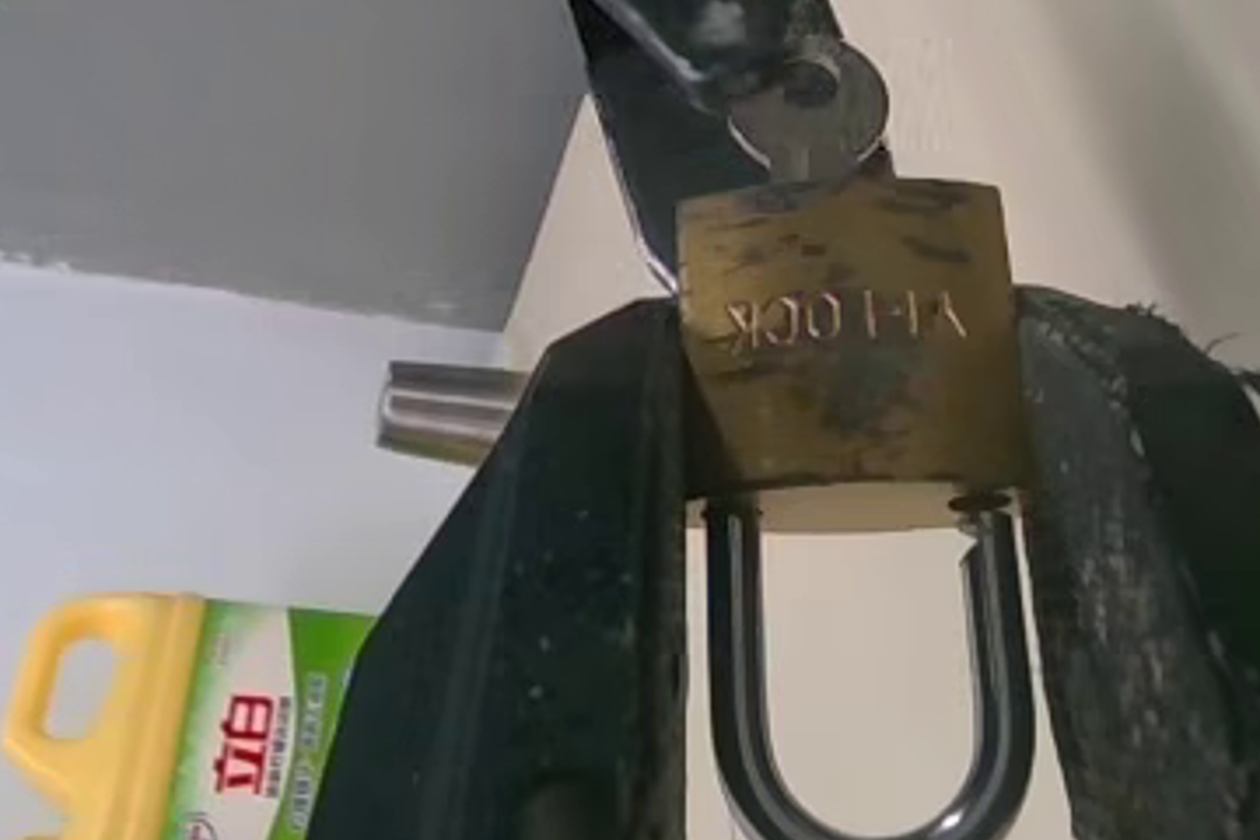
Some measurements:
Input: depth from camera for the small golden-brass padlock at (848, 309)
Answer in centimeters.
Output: 9.4
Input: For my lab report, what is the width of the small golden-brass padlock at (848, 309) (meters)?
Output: 0.022
